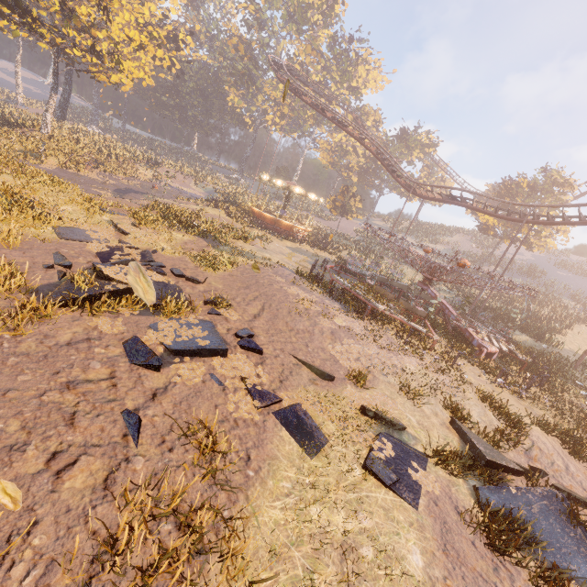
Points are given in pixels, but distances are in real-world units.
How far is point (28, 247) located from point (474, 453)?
13090 millimetres

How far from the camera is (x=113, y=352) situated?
593 cm

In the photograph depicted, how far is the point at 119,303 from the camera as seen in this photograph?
7520mm

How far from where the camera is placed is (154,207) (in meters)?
18.6

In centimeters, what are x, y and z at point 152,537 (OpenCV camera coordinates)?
(-161, 279, 336)

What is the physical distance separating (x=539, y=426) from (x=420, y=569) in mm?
8086

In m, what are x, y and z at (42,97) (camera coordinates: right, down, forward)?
(-60.42, -47.16, 70.69)

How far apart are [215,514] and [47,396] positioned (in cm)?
314

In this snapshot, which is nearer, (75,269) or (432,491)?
(432,491)

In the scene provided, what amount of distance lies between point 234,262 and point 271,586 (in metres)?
12.7

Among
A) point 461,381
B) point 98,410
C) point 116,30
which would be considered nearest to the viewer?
point 98,410

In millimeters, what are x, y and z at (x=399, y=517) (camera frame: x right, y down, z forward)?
(1761, 3728, 4879)

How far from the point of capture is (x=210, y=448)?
4.52 metres

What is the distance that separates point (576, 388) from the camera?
50.3 feet

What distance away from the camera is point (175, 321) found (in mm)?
7824

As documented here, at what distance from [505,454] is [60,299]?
38.9 feet

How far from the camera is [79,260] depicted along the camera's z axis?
357 inches

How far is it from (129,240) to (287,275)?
7.45 metres

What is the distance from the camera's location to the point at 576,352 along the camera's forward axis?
23.7m

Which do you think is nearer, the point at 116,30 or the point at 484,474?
the point at 484,474

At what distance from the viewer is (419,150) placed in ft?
178

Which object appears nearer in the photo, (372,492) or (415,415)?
(372,492)

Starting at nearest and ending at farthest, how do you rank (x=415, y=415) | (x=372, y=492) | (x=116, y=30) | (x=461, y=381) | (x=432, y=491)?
(x=372, y=492) < (x=432, y=491) < (x=415, y=415) < (x=461, y=381) < (x=116, y=30)
